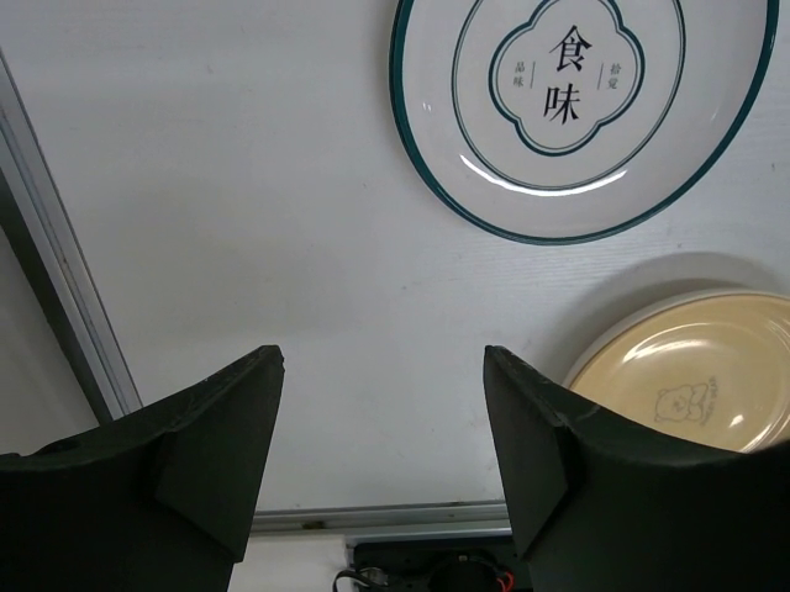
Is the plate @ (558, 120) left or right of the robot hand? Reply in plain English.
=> From the hand's current position, the plate @ (558, 120) is to the right.
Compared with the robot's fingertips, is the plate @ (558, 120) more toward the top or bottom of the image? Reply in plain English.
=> The plate @ (558, 120) is nearer the top of the image than the robot's fingertips.
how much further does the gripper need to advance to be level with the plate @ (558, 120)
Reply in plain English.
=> Counting only the direction the gripper points, the plate @ (558, 120) is ahead of the jaw tips by 6.1 inches.
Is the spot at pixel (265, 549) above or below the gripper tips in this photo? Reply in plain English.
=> In the photo, the spot at pixel (265, 549) is below the gripper tips.
